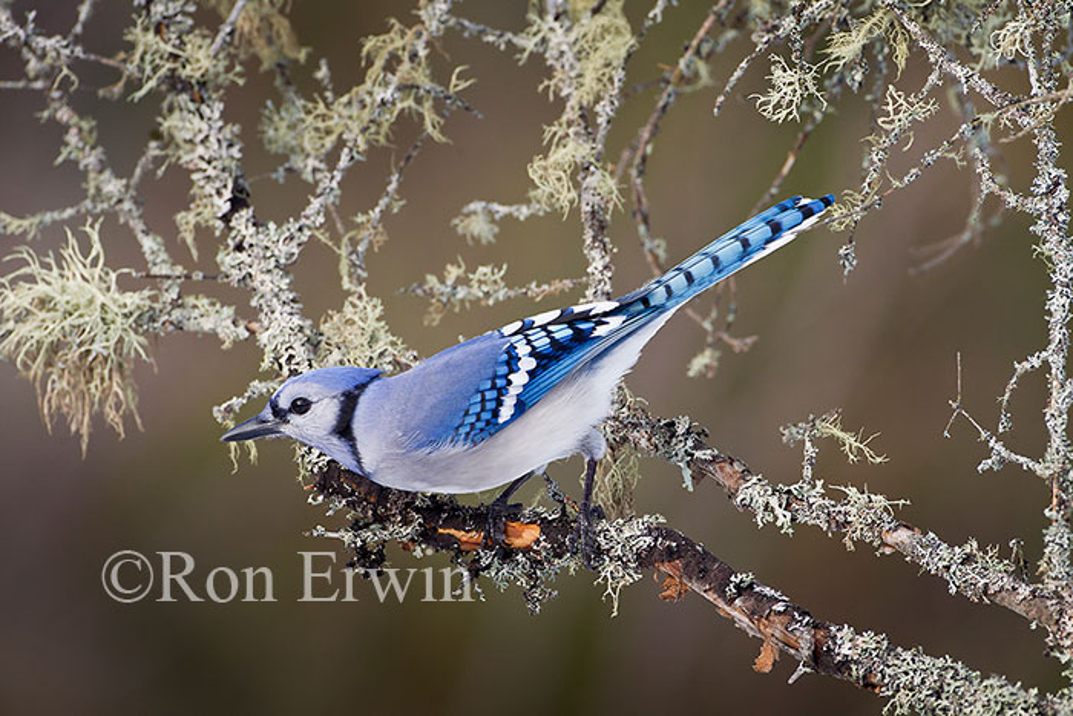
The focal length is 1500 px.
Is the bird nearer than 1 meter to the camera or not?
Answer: Yep
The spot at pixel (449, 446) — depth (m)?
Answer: 0.601 meters
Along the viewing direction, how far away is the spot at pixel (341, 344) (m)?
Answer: 0.676 meters
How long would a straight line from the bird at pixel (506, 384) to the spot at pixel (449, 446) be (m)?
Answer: 0.035 meters
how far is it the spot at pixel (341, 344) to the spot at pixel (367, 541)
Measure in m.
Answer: 0.102 meters
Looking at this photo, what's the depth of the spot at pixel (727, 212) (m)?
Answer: 0.849 meters
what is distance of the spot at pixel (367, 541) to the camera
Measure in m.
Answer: 0.618 meters
